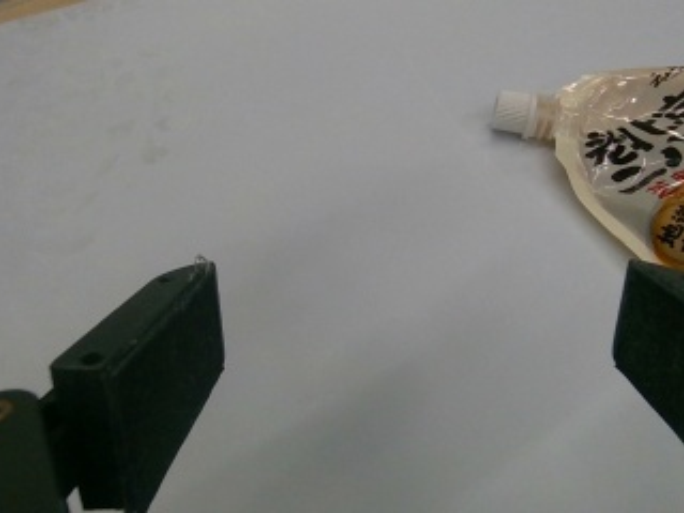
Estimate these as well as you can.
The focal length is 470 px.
Camera distance of pixel (454, 219) in centimeters? From where the picture was taken, pixel (454, 219) is about 18.5 centimetres away.
Is pixel (133, 475) nearer the camera than pixel (482, 169) is? Yes.
What depth would a depth sensor at the camera report for pixel (492, 274) in centimeters? The distance between the camera and pixel (492, 274) comes out to 16.8 centimetres.
From where this photo was taken, how far away is pixel (291, 347) in centimeters? Pixel (291, 347) lies at roughly 16.0 centimetres from the camera.
Relative to pixel (210, 137), how far back does pixel (28, 35) sit in centimeters? Along the optical axis, pixel (28, 35) is offset behind pixel (210, 137) by 7.5 centimetres.
I'm wondering how far pixel (492, 274) is from pixel (291, 347). Use centimeters. In the real scene, pixel (291, 347) and pixel (492, 274) are separated by 7.7 centimetres, point to point.
